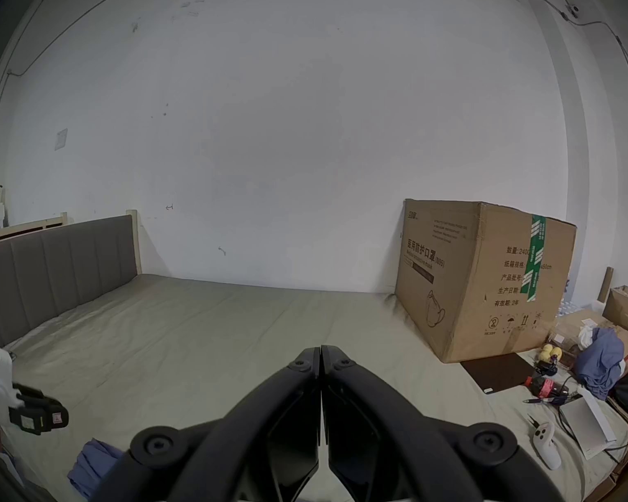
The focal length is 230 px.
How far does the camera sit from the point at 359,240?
116.1cm

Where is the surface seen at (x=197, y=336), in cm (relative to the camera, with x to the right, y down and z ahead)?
(-39.0, 28.6, 68.6)

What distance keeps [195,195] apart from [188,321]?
0.680 meters

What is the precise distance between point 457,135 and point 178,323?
158.5cm

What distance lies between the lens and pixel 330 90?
995 mm

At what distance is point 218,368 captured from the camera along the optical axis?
56.0 cm

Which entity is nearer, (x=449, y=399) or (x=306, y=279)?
(x=449, y=399)

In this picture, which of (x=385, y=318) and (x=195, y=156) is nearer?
(x=385, y=318)

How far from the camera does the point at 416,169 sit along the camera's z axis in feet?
3.513

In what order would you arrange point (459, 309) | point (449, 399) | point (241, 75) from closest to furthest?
point (449, 399) → point (459, 309) → point (241, 75)

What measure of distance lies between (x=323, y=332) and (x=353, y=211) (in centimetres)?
61.1

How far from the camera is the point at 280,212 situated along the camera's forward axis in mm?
1140

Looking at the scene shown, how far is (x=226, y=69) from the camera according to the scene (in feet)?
3.180

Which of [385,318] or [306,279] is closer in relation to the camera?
[385,318]

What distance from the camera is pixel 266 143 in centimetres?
106.6

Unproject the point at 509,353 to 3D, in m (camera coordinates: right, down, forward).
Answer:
(0.701, 0.379, 0.593)

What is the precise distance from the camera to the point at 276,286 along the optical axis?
1.228 m

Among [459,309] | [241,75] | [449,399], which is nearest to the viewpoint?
[449,399]

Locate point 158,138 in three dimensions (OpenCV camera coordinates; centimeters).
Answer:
(-91.0, -64.6, 105.7)

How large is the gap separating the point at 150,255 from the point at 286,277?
86.2 centimetres

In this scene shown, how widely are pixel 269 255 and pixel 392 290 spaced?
68.3 centimetres

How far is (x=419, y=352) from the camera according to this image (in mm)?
674

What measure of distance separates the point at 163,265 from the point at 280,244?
0.744m
